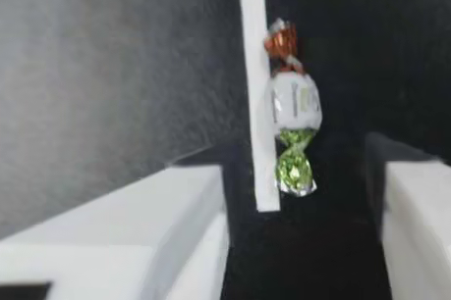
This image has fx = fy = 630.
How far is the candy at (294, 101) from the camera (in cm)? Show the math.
Physical size ≈ 6.6 cm
Endpoints: (287, 23), (303, 196)
Size in the image = √((303 - 287)² + (196 - 23)²) = 174 px
Distance from the camera = focal length · physical size / size in the image = 630 · 6.6 / 174 = 23.9 cm
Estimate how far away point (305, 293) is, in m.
0.236
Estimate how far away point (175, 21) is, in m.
0.243
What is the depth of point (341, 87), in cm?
24.0
